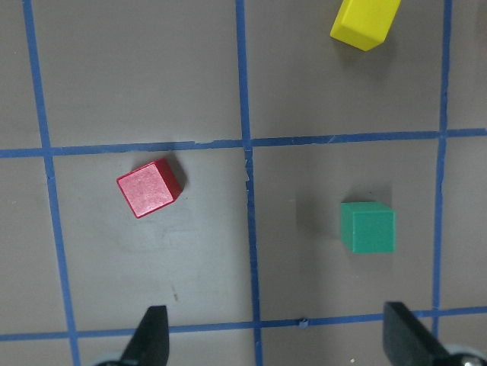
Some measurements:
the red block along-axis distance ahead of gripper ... 0.21 m
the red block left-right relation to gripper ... Left
